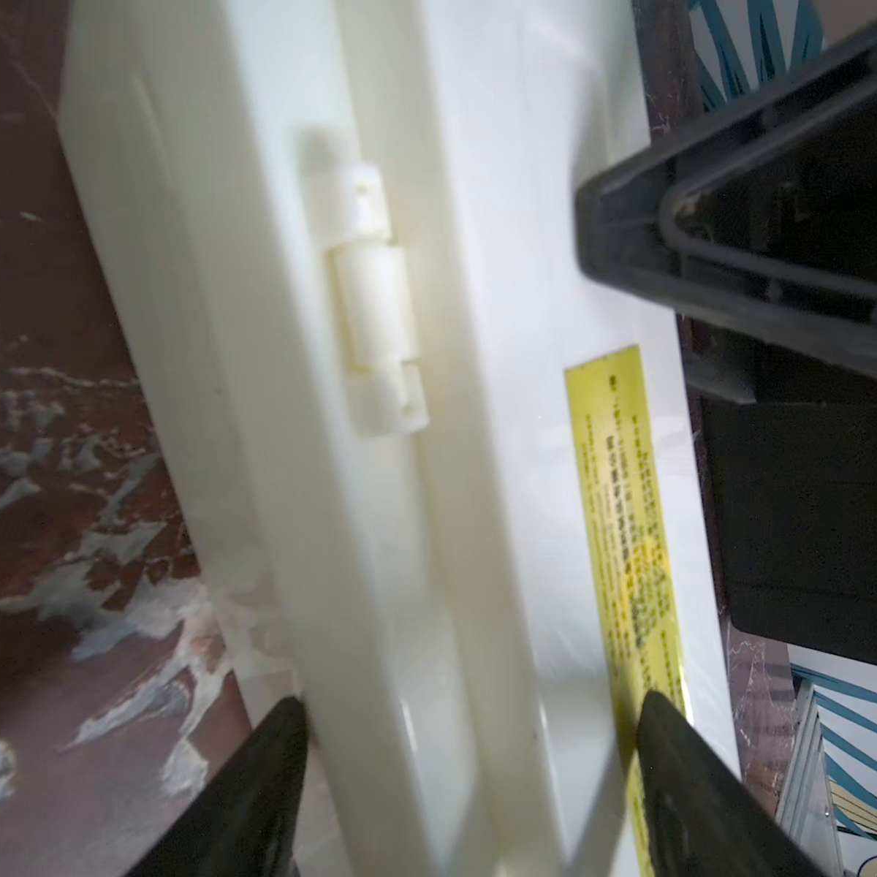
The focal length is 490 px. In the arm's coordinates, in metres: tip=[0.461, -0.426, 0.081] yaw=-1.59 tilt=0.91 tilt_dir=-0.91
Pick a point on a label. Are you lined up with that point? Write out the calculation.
Label: pixel (612, 433)
Spot straight below the gripper: (466, 715)
Offset right in the picture ~ 0.015 m
Offset up in the picture ~ 0.051 m
Picture right, in the arm's axes = (cos(yaw), sin(yaw)) = (cos(-1.59), sin(-1.59)) = (-0.019, -1.000)
Picture up, in the arm's axes = (-sin(yaw), cos(yaw)) = (1.000, -0.019)
Move = offset right * picture right + offset up * picture up = 0.015 * (-0.019, -1.000) + 0.051 * (1.000, -0.019) = (0.051, -0.016) m
Target = tip + move = (0.461, -0.426) + (0.051, -0.016) = (0.512, -0.442) m
Length of the move = sqrt(0.051**2 + (-0.016)**2) = 0.053 m
Lined up (within 0.02 m)? 0.053 >= 0.02, so no
